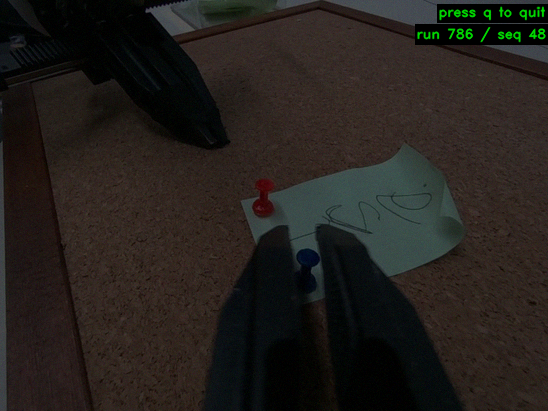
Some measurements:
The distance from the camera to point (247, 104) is 19.3 cm.
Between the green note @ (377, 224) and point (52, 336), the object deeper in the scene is the green note @ (377, 224).
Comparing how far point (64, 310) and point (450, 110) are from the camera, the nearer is point (64, 310).
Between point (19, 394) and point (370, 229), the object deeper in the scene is point (370, 229).
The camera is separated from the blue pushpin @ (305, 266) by 9.1 cm.
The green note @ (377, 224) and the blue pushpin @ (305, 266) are 4.2 cm apart.
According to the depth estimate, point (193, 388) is 8.5 cm from the camera.
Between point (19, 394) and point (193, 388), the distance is 4.6 cm.
